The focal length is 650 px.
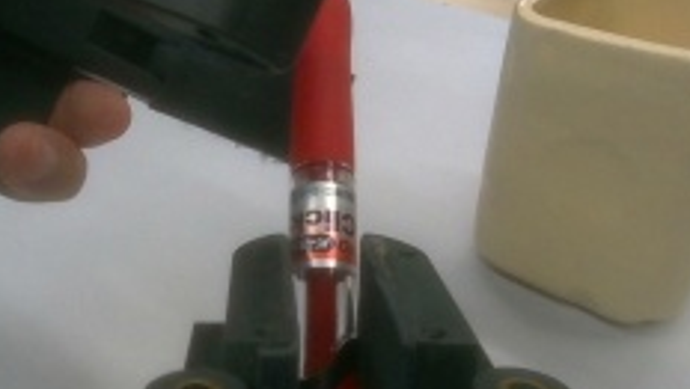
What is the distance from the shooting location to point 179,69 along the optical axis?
146 mm

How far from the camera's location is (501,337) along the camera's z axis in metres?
0.256

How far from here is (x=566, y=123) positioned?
0.740ft

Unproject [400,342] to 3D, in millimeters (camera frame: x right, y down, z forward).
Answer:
(6, 17, 74)

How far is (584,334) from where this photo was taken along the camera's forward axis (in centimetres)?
25.9

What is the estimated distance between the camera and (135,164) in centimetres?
34.6

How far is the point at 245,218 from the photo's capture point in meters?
0.312

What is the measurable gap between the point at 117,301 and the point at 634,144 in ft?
0.666

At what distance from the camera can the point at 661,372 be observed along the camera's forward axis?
9.65 inches

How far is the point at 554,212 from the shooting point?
0.246 m

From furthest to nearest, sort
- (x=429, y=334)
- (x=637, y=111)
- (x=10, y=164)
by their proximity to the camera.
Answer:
(x=637, y=111) → (x=10, y=164) → (x=429, y=334)

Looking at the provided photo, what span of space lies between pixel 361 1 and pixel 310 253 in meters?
0.471

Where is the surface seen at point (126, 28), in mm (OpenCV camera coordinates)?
(-50, -38, 145)

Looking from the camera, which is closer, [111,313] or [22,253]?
[111,313]

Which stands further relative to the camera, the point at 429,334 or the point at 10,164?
the point at 10,164

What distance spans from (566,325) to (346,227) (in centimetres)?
19.6

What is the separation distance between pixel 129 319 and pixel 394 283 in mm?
200

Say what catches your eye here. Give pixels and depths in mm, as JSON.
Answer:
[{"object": "cream cup", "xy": [646, 123], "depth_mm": 211}, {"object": "red pen", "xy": [322, 155], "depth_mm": 96}]
